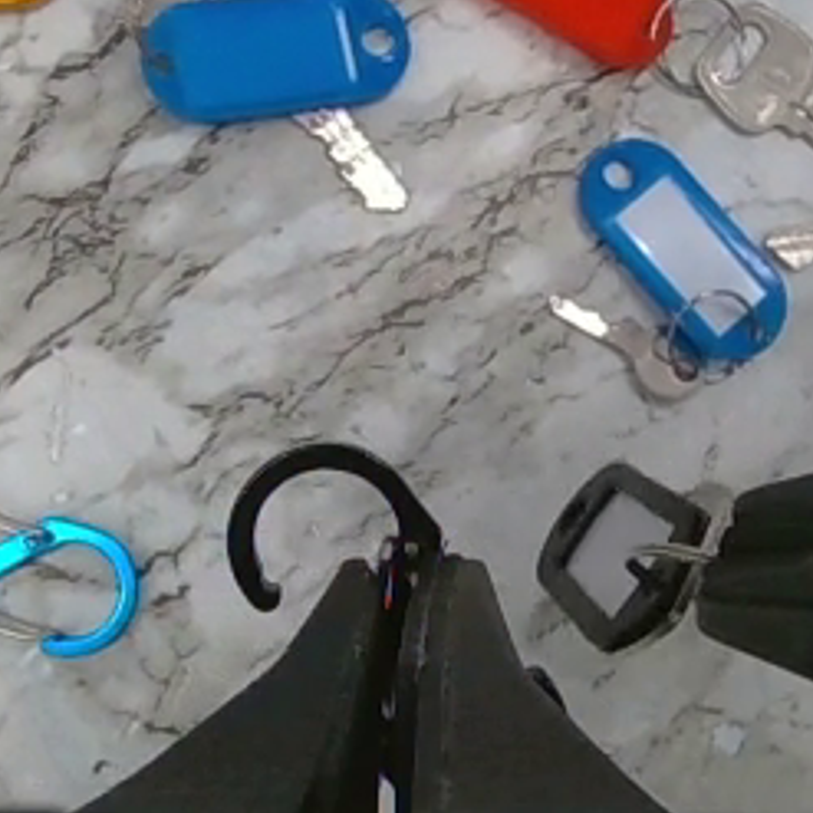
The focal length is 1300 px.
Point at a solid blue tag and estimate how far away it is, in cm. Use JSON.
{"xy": [294, 51], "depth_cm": 23.1}
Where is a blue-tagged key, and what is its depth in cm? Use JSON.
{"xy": [715, 294], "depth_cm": 24.3}
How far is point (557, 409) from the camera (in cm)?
24.1
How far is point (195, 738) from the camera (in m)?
0.092
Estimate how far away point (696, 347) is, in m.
0.244
